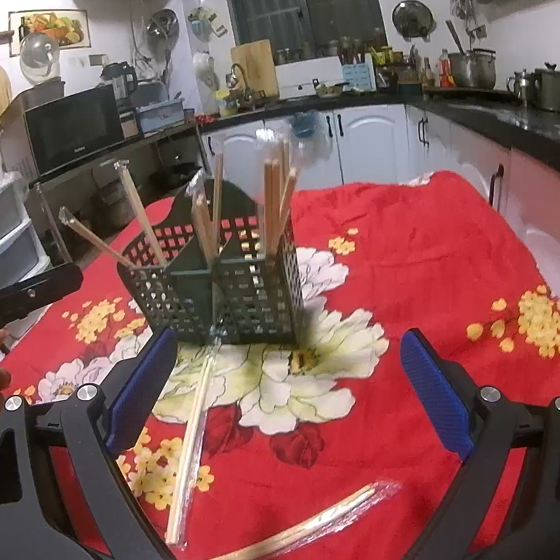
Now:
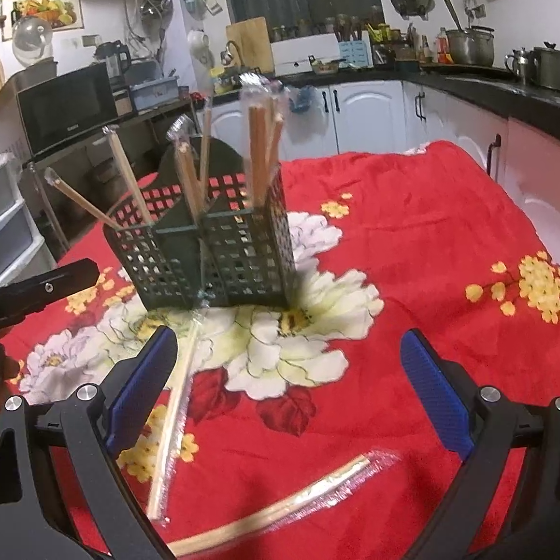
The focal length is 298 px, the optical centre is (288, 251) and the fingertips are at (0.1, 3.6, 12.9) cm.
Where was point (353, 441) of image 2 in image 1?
[359, 471]
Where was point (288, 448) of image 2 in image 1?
[299, 479]
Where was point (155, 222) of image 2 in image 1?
[169, 262]
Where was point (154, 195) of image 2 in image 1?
[166, 233]
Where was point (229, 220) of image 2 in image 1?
[243, 266]
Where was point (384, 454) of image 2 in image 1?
[388, 484]
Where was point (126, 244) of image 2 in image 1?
[139, 282]
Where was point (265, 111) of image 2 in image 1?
[279, 167]
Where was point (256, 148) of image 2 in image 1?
[270, 200]
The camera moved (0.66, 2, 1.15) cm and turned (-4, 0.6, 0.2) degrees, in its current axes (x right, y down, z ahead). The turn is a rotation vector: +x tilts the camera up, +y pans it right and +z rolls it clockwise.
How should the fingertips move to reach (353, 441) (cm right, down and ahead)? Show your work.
In image 1: (359, 471)
Lens distortion: too large to triangulate
Estimated depth ≈ 16.1 cm
Right of the camera ≈ 4.2 cm
Down from the camera ≈ 12.3 cm
From the fingertips = (right, down, depth) - fingertips = (4.2, 12.3, 16.1) - (0.1, 3.6, 12.9) = (4.1, 8.7, 3.2) cm
Would the fingertips close on that exact spot? no
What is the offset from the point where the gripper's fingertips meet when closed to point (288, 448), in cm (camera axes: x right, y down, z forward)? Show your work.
In image 1: (299, 479)
Lens distortion: too large to triangulate
Estimated depth ≈ 16.5 cm
Right of the camera ≈ -0.1 cm
Down from the camera ≈ 13.0 cm
From the fingertips = (right, down, depth) - fingertips = (-0.1, 13.0, 16.5) - (0.1, 3.6, 12.9) = (-0.2, 9.4, 3.6) cm
Would the fingertips close on that exact spot? no
